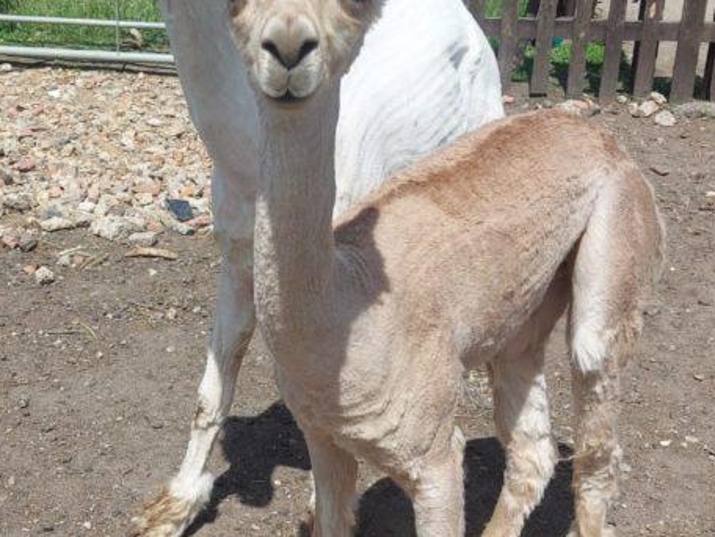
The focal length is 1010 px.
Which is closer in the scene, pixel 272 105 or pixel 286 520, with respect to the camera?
pixel 272 105

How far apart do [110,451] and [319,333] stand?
211 cm

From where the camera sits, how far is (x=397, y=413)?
2.34m

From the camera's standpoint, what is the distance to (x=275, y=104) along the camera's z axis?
5.77ft

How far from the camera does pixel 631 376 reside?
186 inches

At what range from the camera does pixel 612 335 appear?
2.97m

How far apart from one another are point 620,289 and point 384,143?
1088mm

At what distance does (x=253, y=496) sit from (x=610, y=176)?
1.78 meters

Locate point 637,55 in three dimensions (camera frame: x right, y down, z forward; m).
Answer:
(2.29, -1.76, 8.61)

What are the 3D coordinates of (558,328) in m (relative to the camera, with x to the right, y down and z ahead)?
(1.01, 0.30, 5.29)

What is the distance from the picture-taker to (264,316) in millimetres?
2157

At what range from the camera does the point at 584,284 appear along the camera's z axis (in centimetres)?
297

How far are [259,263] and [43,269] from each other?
11.5 feet

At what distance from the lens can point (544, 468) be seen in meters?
3.34

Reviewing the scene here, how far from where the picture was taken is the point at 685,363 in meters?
4.87

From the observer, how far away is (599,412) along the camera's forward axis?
3065 mm

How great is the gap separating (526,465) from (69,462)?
1.76 metres

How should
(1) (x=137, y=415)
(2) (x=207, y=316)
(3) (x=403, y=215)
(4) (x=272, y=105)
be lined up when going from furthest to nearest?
(2) (x=207, y=316)
(1) (x=137, y=415)
(3) (x=403, y=215)
(4) (x=272, y=105)

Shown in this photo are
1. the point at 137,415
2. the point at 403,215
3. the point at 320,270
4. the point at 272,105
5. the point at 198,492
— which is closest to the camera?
the point at 272,105

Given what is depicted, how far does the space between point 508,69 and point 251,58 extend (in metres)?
7.19

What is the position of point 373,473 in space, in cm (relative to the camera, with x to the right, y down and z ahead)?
(6, 80, 400)

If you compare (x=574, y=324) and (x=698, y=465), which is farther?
(x=698, y=465)

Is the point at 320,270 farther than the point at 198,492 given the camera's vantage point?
No
